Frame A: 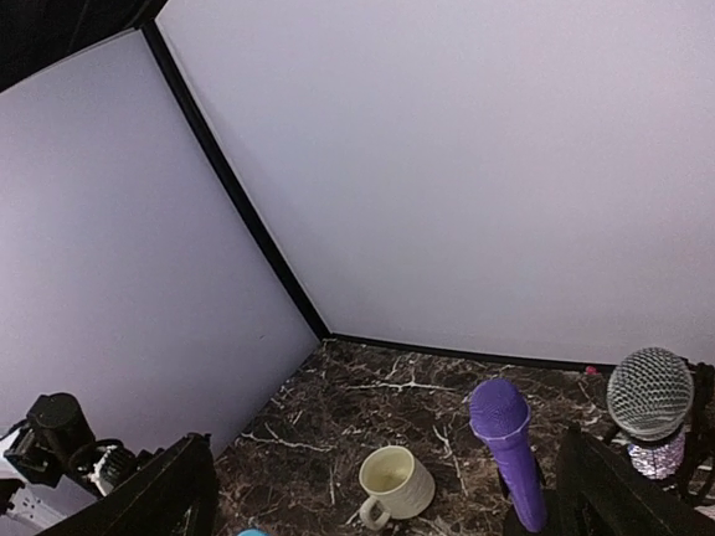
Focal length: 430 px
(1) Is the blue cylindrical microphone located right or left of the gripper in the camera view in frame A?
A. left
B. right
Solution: B
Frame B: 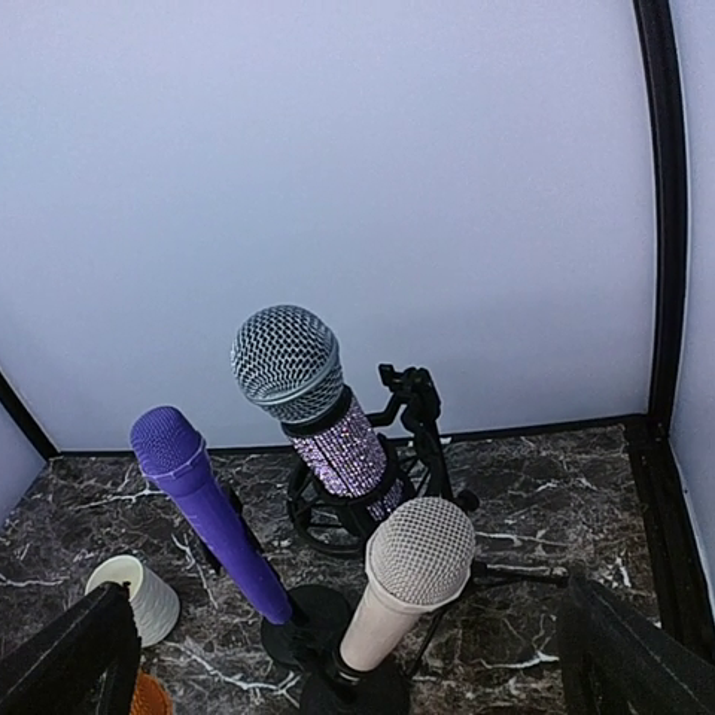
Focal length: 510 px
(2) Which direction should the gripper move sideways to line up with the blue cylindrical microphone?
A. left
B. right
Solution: A
